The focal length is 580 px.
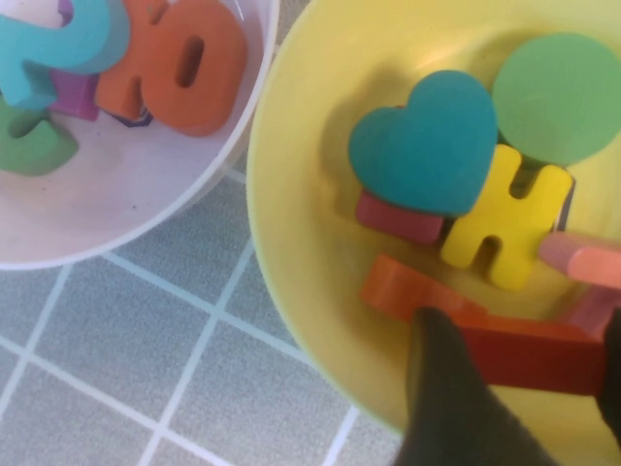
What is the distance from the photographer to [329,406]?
0.17 meters

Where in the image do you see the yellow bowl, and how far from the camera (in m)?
(291, 243), 0.142 m

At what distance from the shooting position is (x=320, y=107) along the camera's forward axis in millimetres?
149

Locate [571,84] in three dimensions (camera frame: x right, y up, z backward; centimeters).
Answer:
(6.9, 4.0, -15.1)

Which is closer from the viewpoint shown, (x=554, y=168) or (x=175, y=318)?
(x=554, y=168)

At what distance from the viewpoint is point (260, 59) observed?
0.17 m

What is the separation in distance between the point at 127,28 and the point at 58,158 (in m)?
0.04

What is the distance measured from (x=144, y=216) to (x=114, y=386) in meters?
0.05

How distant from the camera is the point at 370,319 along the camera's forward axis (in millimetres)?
152

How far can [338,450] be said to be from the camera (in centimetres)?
16.9

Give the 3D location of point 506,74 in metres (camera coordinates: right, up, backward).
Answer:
(0.053, 0.043, -0.154)

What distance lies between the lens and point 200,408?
0.574 ft

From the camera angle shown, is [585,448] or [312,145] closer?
[585,448]

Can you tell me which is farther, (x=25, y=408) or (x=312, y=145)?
(x=25, y=408)

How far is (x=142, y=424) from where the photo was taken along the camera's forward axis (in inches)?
6.98

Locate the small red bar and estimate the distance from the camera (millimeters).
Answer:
[543, 357], 117 millimeters

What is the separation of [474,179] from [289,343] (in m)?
0.07

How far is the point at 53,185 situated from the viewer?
0.586 ft

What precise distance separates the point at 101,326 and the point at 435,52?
12.7cm
